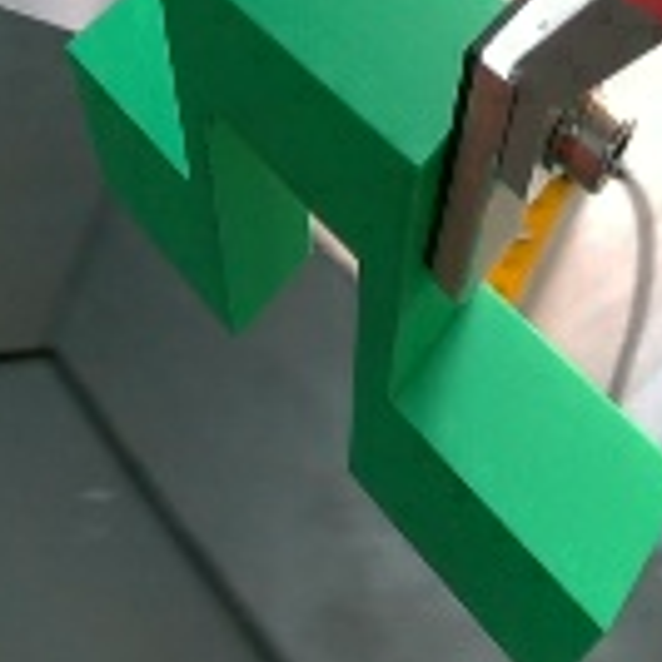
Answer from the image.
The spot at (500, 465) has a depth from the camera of 15 cm.
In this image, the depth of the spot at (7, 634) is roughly 41 cm.
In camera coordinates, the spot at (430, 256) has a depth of 13 cm.
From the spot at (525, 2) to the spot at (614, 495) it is 7 cm.
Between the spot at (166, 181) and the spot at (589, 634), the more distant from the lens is the spot at (166, 181).
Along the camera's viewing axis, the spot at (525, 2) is 10 cm out.
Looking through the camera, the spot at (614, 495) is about 14 cm away.
